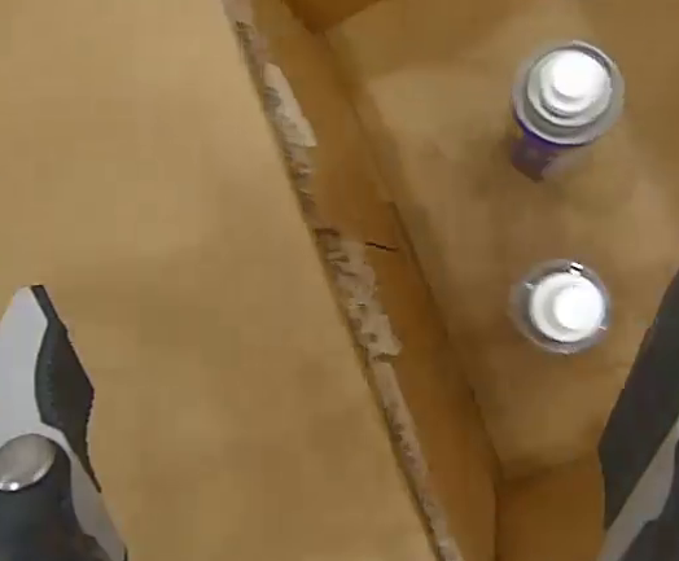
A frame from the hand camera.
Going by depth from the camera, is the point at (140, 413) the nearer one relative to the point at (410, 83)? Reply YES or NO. YES
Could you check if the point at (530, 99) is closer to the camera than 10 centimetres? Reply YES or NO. NO
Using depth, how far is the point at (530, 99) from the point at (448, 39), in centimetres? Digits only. 13.0
